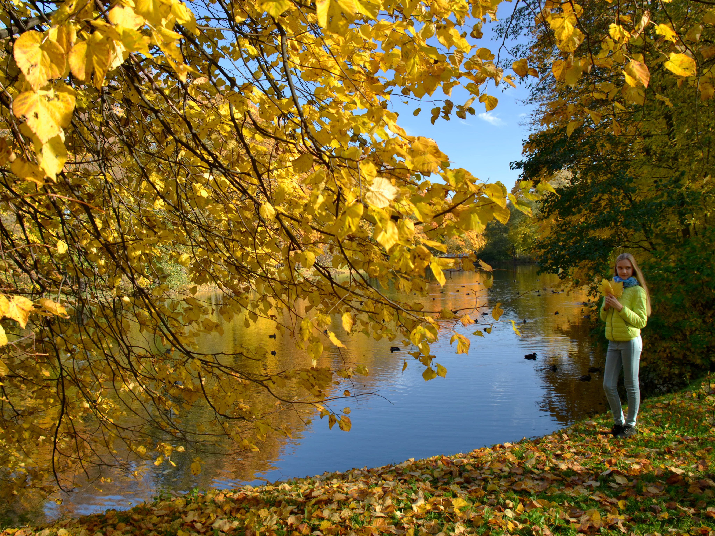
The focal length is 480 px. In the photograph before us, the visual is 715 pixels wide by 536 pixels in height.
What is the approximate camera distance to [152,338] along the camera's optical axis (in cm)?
1340

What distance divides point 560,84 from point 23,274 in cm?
848

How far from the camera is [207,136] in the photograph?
3.42 metres

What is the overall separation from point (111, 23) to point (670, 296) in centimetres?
936

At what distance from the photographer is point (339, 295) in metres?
2.96

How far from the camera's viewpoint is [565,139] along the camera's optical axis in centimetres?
1113

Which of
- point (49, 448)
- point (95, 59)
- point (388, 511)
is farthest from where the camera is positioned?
point (49, 448)

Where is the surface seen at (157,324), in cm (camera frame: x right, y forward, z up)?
(-144, 346, -41)

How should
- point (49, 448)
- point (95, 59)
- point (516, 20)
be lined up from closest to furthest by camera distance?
point (95, 59) → point (49, 448) → point (516, 20)

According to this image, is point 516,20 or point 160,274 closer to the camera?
point 160,274

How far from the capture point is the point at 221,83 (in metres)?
3.34

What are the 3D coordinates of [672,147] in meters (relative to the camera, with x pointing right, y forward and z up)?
(5.89, 9.22, 2.25)

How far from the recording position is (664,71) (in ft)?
29.5

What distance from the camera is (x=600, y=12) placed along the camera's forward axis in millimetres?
10010

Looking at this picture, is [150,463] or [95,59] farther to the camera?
[150,463]

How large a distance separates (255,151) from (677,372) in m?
8.72

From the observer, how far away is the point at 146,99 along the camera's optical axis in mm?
2748

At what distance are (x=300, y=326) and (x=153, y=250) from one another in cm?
198

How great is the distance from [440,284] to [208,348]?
556 inches

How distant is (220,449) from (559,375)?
7900 millimetres

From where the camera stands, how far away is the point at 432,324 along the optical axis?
2168 mm

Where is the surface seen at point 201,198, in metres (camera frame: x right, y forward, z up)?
(-1.20, 3.69, 0.53)
